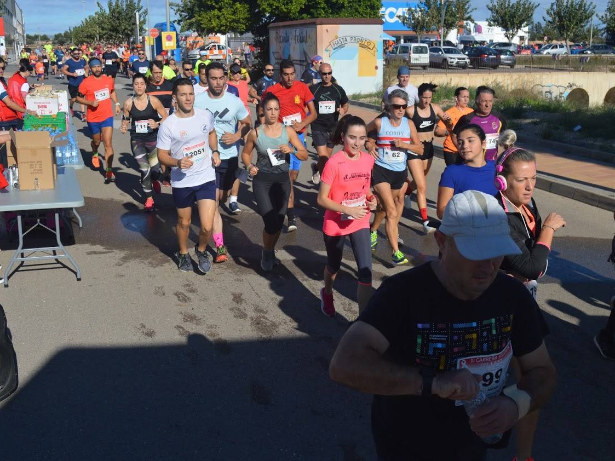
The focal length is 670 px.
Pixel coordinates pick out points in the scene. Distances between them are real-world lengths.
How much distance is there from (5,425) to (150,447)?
103 cm

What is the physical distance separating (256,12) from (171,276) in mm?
32623

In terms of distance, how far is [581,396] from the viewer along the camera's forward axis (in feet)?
15.5

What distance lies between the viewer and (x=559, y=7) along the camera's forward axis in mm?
63296

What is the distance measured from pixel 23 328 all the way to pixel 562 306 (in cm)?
504

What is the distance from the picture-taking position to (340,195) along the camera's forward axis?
228 inches

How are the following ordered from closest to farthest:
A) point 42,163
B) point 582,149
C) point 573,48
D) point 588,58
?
point 42,163 → point 582,149 → point 588,58 → point 573,48

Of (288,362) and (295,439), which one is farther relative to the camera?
(288,362)

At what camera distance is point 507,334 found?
2.49 m

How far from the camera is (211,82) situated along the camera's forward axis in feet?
27.3

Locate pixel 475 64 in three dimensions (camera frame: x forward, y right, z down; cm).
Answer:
(4456, 1129, -1116)

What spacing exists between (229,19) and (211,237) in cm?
3000

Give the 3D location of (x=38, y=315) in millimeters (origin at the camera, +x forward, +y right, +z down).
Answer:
(6224, -2488, 782)

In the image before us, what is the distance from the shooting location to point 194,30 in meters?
71.0

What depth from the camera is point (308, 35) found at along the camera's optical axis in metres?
28.9

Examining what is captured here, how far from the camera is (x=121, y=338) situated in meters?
5.70

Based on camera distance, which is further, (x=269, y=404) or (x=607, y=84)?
(x=607, y=84)

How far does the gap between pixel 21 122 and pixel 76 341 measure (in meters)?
8.65

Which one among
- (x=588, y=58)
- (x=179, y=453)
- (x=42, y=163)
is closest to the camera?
(x=179, y=453)

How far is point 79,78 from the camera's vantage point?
21.0m

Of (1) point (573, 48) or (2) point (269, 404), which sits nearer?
(2) point (269, 404)

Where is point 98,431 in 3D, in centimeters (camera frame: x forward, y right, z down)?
(426, -133, 127)

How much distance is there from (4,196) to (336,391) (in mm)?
4486
